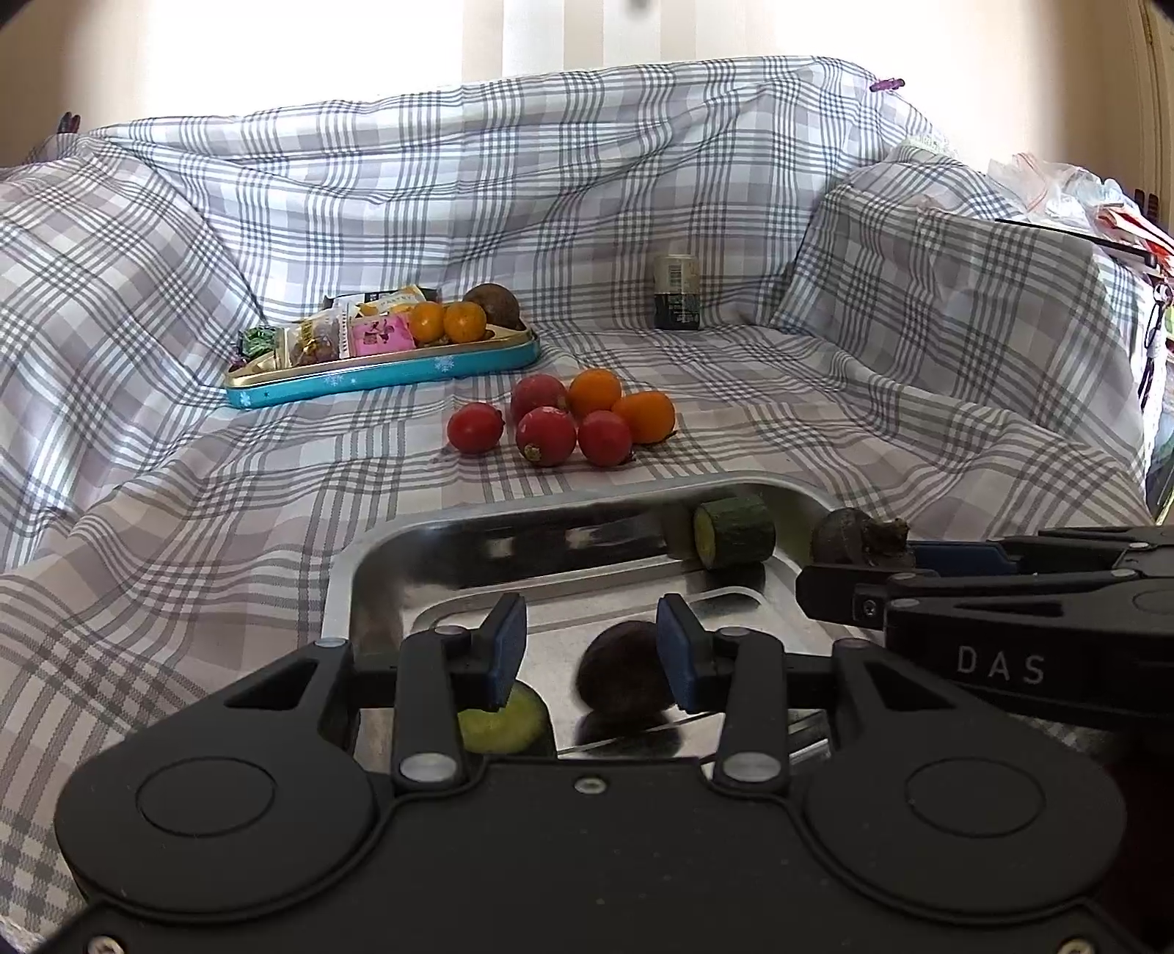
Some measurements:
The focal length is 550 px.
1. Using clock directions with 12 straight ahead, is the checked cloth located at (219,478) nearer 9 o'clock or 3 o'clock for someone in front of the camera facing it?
3 o'clock
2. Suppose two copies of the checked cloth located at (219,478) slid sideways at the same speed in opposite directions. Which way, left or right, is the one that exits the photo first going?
left
